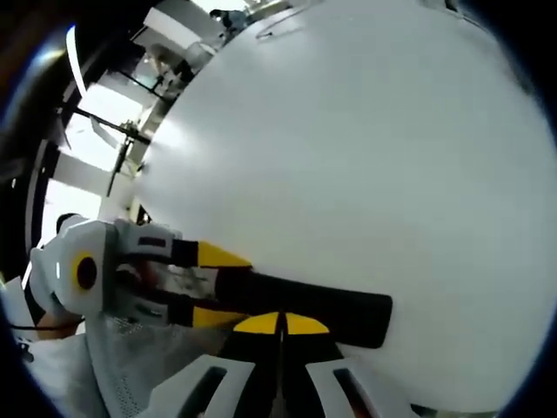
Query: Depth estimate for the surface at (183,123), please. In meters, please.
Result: Roughly 0.387 m from the viewpoint.
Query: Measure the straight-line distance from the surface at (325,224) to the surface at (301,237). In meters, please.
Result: It comes to 0.022 m.
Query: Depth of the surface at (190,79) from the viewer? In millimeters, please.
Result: The camera is 1535 mm from the surface at (190,79).
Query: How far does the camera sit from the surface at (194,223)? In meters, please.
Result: The camera is 0.227 m from the surface at (194,223).
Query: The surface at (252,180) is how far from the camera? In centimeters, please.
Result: 18.8 cm or so.
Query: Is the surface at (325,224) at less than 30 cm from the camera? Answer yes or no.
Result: Yes.
